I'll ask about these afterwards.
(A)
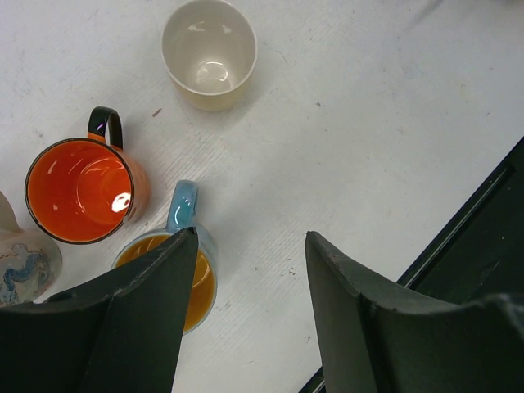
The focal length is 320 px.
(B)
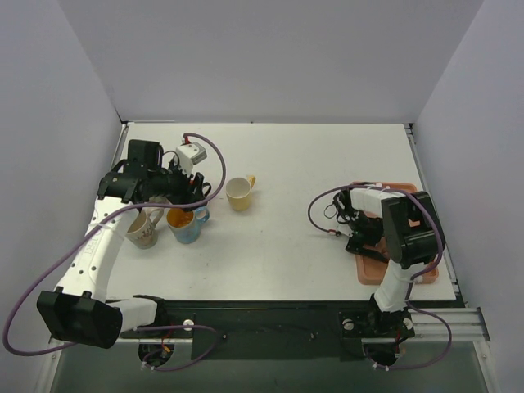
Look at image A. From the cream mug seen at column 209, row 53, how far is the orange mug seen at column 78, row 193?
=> Approx. 204 mm.
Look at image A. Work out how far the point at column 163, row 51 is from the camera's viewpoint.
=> Approx. 257 mm.
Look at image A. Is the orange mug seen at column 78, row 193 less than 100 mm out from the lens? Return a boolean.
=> False
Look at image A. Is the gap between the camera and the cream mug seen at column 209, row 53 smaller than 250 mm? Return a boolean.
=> False
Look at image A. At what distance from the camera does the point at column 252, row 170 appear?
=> Approx. 369 mm.
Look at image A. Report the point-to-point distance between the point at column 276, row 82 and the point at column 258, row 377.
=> Approx. 346 mm.
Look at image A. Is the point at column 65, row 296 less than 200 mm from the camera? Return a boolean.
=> True
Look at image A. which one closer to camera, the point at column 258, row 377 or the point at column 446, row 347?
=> The point at column 446, row 347.
